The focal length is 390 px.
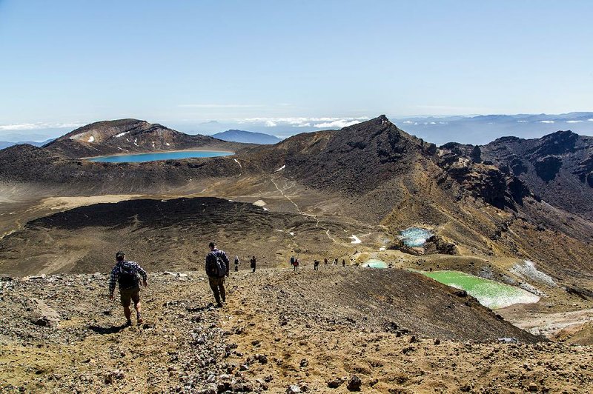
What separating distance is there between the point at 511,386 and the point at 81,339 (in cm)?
1097

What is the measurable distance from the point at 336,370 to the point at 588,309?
4041 centimetres

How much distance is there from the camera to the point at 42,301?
44.9ft

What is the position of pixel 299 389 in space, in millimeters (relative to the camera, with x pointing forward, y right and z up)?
(7812, 53, -3901)

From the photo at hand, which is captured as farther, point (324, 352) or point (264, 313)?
point (264, 313)

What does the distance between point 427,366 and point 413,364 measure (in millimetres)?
334

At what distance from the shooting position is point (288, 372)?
349 inches

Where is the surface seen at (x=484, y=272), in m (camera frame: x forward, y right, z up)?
(42.75, 20.85, -8.43)

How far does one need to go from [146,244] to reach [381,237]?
35.8 meters

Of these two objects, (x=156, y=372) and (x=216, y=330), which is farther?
(x=216, y=330)

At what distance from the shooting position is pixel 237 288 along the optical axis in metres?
17.5

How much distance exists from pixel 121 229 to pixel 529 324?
57439 mm

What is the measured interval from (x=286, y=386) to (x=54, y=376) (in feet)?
16.5

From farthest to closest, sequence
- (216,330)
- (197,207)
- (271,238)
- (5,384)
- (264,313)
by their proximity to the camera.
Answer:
(197,207) → (271,238) → (264,313) → (216,330) → (5,384)

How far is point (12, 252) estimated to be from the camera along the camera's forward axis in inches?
2099

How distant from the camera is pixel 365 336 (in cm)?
1184

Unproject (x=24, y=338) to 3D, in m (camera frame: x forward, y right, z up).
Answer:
(10.50, -7.42, -3.85)

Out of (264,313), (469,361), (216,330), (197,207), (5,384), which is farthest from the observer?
(197,207)

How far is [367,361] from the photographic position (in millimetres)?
9781

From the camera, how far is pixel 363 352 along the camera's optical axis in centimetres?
1034

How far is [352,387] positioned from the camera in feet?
26.8

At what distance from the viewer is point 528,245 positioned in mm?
78812
